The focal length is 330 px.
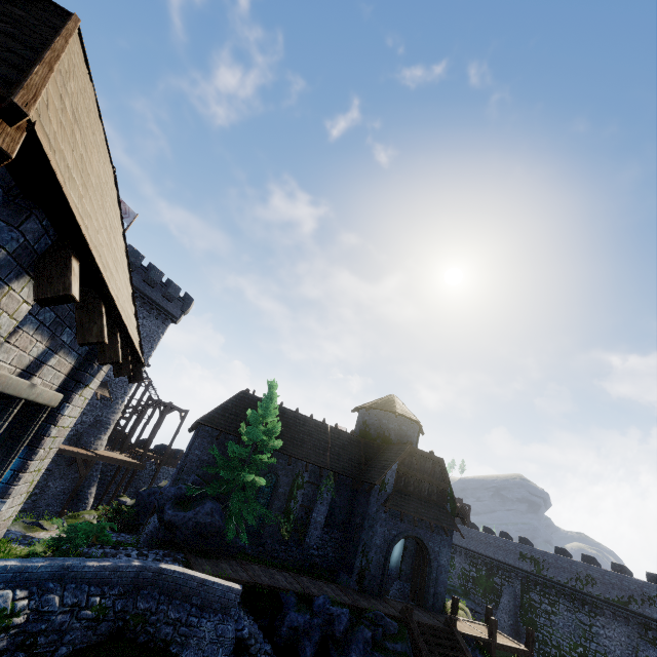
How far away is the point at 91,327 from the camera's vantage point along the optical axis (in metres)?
4.18

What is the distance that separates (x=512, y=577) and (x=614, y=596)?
36.4ft

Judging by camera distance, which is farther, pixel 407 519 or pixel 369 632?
pixel 407 519

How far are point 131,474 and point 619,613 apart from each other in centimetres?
4940

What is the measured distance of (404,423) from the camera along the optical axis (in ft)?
90.1

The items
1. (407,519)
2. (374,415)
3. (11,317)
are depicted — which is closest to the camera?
(11,317)

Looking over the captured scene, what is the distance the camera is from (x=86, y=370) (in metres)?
5.77

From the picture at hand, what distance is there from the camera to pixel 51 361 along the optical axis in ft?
15.6

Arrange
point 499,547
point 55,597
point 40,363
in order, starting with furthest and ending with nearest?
point 499,547
point 55,597
point 40,363

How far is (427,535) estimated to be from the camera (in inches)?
861

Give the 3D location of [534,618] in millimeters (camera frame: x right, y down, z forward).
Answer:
(22321, 31450, 35625)

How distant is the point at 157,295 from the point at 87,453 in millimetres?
15234

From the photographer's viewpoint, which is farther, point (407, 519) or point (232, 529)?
point (407, 519)

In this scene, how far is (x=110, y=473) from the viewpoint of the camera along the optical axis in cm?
3344

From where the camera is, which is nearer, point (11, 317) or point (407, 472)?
point (11, 317)

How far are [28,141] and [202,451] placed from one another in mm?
21631

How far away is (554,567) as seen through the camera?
117ft

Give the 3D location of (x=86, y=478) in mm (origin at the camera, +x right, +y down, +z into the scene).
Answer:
(-20951, 13033, 28469)

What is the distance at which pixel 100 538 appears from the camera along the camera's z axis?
15.5 meters

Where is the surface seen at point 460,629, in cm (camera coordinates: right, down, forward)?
(746, 1704, 1858)

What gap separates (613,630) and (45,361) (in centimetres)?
4755

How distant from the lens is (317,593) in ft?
53.5

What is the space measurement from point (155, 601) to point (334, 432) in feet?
53.1
